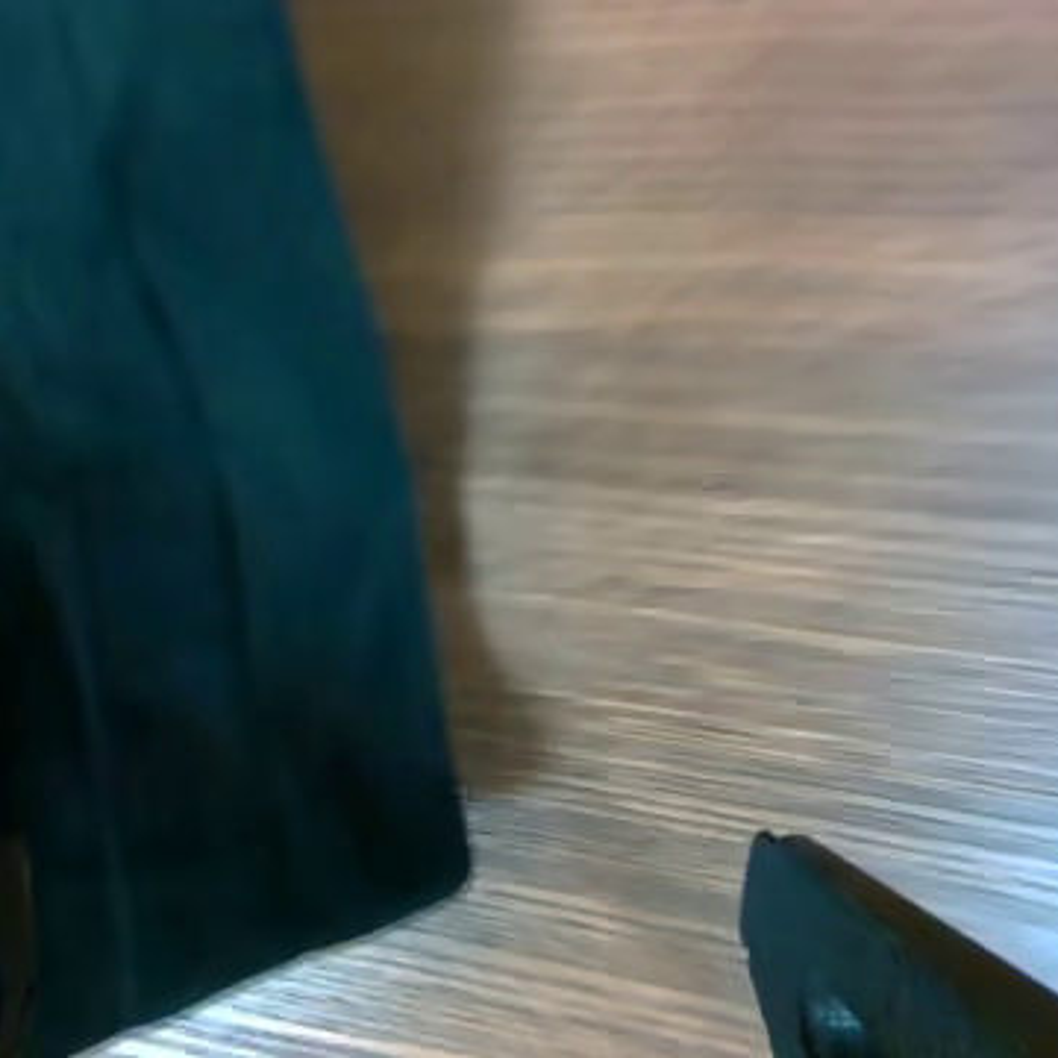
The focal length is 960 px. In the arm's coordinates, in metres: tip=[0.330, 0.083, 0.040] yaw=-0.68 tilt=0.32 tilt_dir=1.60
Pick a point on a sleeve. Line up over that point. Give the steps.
Sleeve: pixel (171, 515)
Where the gripper would land: (482, 699)
Gap right in the image ≈ -0.048 m
Gap up in the image ≈ 0.027 m
Image right, in the arm's axes = (cos(yaw), sin(yaw)) = (cos(-0.68), sin(-0.68)) = (0.778, -0.629)
Image up, in the arm's axes = (-sin(yaw), cos(yaw)) = (0.629, 0.778)
Move = gap right * image right + gap up * image up = -0.048 * (0.778, -0.629) + 0.027 * (0.629, 0.778) = (-0.020, 0.051) m
New position = tip + move = (0.330, 0.083) + (-0.020, 0.051) = (0.310, 0.134) m
Distance to move = sqrt((-0.020)^2 + 0.051^2) = 0.055 m
Lined up before moving (within 0.02 m)? 0.055 >= 0.02, so no
